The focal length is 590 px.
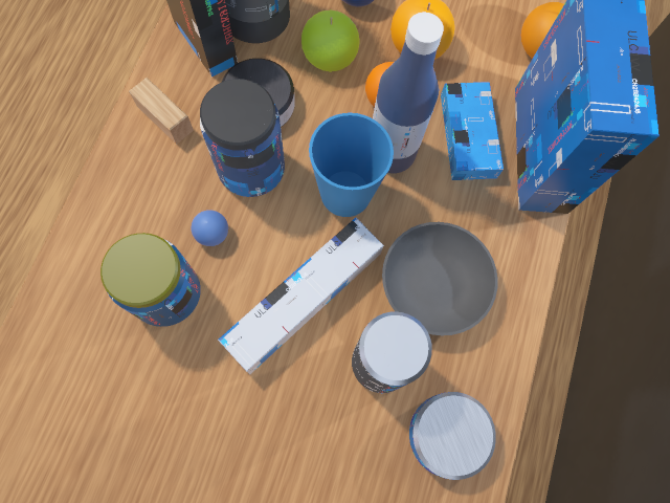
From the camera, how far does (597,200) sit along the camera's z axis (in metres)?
1.479

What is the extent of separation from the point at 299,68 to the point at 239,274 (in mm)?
272

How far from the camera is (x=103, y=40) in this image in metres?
1.561

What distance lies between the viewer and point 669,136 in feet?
4.050

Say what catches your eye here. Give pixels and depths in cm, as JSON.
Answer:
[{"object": "jar", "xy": [150, 279], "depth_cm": 55.5}, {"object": "cup", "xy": [350, 161], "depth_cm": 68.3}, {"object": "can", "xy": [392, 352], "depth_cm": 52.5}, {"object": "box", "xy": [300, 296], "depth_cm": 62.5}]

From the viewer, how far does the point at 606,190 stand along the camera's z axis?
1.489 metres

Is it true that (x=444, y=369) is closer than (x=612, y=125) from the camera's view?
No

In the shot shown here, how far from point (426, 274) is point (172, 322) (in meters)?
0.281

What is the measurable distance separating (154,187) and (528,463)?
1028 mm

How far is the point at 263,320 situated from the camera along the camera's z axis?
0.616 meters

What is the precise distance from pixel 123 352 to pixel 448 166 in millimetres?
424

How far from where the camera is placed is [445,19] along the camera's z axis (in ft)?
2.280

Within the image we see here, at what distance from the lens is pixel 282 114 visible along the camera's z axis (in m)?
0.693

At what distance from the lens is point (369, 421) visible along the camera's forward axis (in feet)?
2.051

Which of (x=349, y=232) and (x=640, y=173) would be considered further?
(x=640, y=173)

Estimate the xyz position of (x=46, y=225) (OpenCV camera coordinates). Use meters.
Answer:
(-0.667, -0.059, 1.414)

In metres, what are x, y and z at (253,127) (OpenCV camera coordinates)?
(-0.078, -0.119, 0.574)

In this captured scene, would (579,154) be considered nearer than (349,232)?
Yes
